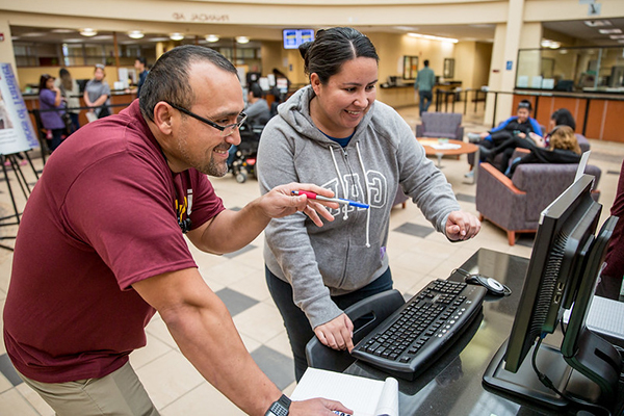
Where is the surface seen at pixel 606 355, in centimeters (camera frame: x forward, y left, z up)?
(101, -66, -33)

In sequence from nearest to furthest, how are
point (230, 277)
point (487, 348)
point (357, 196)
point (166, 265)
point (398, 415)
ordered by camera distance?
point (166, 265) → point (398, 415) → point (487, 348) → point (357, 196) → point (230, 277)

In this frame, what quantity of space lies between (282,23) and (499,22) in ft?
18.3

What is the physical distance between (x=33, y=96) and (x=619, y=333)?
35.2 feet

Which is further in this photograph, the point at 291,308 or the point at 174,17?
the point at 174,17

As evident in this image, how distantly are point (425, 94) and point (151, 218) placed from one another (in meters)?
12.5

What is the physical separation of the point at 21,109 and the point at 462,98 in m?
19.0

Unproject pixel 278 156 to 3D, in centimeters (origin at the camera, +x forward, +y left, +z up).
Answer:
(137, 10, 16)

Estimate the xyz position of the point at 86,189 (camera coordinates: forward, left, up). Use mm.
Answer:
(809, 401, 32)

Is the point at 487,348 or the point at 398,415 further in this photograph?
the point at 487,348

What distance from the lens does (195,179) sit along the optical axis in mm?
1242

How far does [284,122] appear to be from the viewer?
140cm

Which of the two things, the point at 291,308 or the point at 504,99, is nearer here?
the point at 291,308

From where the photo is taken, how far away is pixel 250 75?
8727 millimetres

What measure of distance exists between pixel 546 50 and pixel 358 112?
1107 centimetres

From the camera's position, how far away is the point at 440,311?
51.0 inches

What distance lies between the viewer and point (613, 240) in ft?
5.04

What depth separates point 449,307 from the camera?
131 centimetres

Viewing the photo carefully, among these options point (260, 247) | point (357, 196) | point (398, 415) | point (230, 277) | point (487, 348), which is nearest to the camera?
point (398, 415)

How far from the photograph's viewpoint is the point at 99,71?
826cm

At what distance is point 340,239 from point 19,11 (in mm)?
10964

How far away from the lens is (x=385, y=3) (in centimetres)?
1198

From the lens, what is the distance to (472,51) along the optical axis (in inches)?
771
